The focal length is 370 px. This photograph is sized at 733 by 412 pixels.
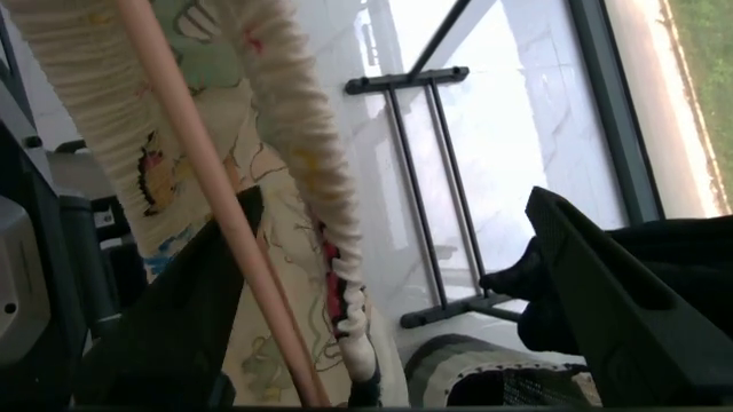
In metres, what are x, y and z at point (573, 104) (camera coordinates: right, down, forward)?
(0.523, -0.252, 0.918)

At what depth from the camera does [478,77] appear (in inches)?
35.71

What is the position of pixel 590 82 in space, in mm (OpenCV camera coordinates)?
(572, -310, 926)

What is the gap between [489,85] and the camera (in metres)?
0.907

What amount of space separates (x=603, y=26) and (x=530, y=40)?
17.3 centimetres

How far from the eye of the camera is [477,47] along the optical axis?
918mm

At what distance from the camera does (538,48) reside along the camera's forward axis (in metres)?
0.931

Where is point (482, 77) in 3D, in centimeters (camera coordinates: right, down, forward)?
(29.2, -31.6, 90.8)

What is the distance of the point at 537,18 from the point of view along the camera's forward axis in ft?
3.093

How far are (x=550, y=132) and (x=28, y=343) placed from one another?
3.253ft

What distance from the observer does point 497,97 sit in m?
0.904

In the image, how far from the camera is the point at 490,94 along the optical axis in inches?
35.58

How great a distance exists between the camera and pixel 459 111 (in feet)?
2.924

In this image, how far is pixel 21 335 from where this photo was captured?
0.284 metres
